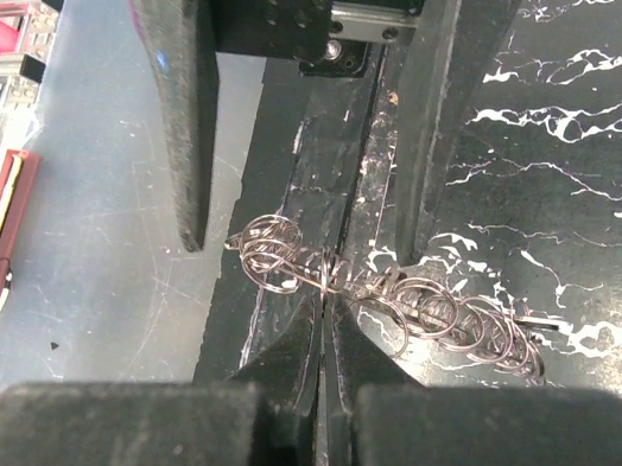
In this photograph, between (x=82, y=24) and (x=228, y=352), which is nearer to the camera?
(x=228, y=352)

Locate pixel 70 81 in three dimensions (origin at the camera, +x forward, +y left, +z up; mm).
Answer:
(641, 324, 205)

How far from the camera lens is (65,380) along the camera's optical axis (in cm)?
53.9

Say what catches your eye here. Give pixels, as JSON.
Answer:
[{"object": "keyring", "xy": [424, 304]}]

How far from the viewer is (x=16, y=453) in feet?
0.100

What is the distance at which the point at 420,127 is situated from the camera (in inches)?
4.98

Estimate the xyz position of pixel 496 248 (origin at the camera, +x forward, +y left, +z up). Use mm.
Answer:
(354, -144, -12)

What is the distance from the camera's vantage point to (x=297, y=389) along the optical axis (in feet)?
0.243

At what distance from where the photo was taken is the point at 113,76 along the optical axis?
601 millimetres

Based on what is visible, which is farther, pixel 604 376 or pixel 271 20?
pixel 604 376

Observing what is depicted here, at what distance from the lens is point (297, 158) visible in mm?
453

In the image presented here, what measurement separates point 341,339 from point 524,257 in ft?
0.945

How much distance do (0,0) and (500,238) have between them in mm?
790

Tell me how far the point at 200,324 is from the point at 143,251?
11.5 centimetres

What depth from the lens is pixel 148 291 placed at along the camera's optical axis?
506mm

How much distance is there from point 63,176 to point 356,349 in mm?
618

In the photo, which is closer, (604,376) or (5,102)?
(604,376)

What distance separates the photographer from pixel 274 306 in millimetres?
434
